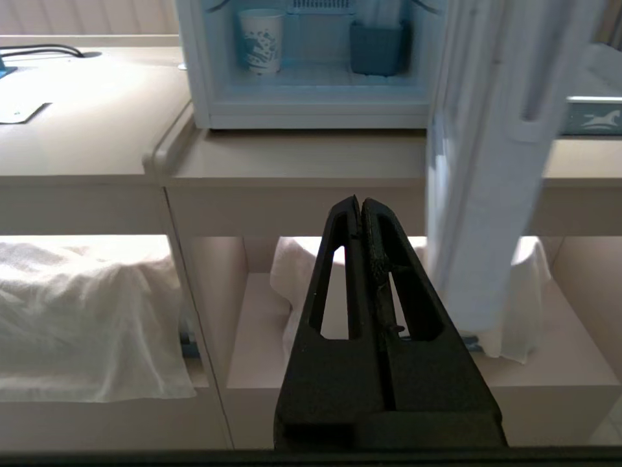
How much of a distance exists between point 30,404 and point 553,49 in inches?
41.78

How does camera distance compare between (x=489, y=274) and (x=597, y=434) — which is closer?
(x=489, y=274)

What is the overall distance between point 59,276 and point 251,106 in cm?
55.5

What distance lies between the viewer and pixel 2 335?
874 mm

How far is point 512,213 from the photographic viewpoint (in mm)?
252

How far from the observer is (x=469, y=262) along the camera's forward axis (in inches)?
10.98

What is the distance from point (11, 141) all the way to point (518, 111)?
0.698m

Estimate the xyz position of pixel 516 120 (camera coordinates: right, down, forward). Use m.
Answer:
(0.107, -0.059, 0.217)

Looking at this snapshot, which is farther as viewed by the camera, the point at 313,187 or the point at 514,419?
the point at 514,419

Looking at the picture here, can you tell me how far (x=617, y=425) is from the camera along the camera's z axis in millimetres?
1184

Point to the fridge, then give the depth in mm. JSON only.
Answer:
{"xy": [311, 110], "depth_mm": 612}

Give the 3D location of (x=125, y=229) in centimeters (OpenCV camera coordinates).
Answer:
(-26.3, -0.6, 60.8)

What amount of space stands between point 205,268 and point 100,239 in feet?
1.065

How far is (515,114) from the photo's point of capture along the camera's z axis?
0.706ft

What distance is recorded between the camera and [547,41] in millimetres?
196

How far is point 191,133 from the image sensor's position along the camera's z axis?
0.637 m

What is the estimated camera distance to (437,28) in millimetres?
551

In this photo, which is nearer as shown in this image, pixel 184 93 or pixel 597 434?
pixel 184 93
